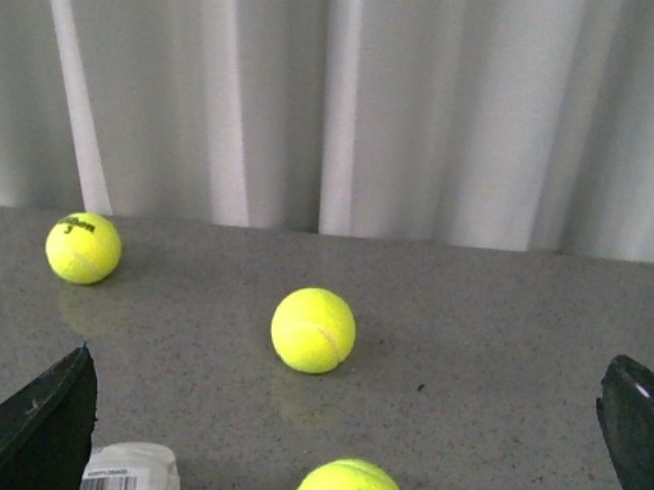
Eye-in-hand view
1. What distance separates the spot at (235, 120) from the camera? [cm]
The depth of the spot at (235, 120) is 61.9 cm.
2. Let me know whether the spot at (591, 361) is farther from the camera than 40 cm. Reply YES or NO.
YES
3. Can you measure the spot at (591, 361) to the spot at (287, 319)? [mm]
From the spot at (591, 361) to the spot at (287, 319) it is 267 mm.
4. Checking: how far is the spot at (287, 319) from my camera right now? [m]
The spot at (287, 319) sits 0.474 m from the camera.
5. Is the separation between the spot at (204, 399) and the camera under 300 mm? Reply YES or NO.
NO
